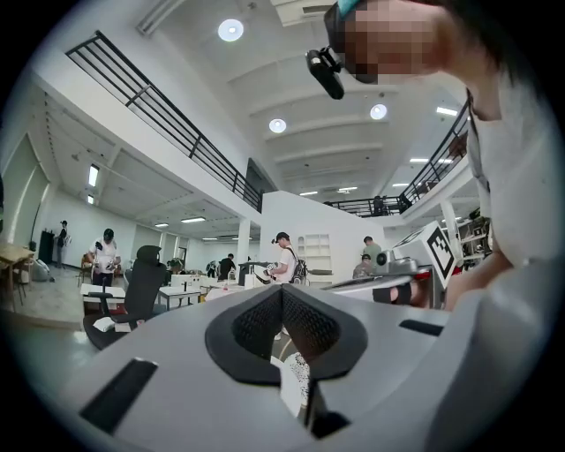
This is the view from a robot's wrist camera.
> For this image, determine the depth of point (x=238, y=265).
Approx. 298 centimeters
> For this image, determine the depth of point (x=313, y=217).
Approx. 406 centimeters
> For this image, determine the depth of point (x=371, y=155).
Approx. 522 centimeters
